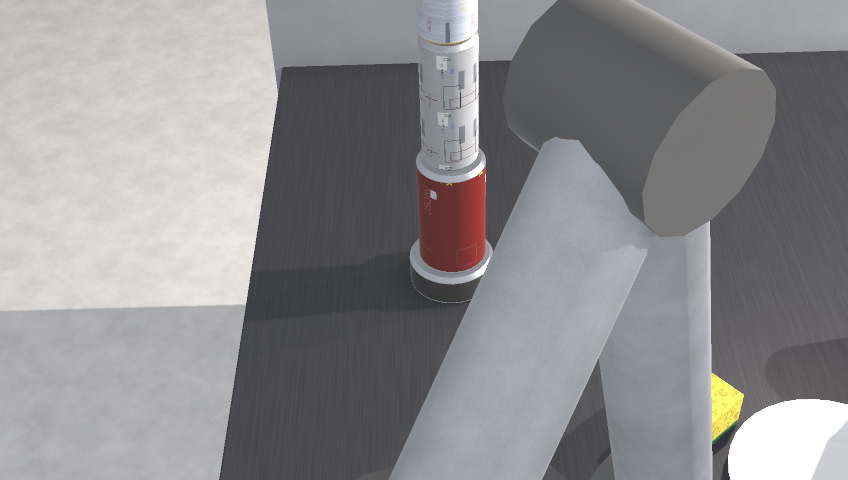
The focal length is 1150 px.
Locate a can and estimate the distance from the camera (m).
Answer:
(449, 103), 1.011 m

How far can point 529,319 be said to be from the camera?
508 mm

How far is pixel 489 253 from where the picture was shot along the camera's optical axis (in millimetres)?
1160

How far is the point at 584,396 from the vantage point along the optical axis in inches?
41.78

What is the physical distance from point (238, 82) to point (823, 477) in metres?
2.071

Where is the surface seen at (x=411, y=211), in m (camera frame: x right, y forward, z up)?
(-0.014, 1.268, 0.031)

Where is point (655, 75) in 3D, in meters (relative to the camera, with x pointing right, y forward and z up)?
(0.098, 0.489, 0.070)

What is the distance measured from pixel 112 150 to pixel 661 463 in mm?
2106

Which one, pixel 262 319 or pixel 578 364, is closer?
pixel 578 364

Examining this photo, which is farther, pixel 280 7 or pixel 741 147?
pixel 280 7

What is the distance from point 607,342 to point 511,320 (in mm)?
146

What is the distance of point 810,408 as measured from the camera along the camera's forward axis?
102.6cm

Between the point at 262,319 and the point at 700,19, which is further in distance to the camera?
the point at 700,19

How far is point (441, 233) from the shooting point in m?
1.103

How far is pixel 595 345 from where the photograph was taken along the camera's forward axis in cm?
52.0

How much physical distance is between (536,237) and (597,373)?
59.4cm

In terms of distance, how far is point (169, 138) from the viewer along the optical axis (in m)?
2.636

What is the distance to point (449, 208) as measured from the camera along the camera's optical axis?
1.080 metres
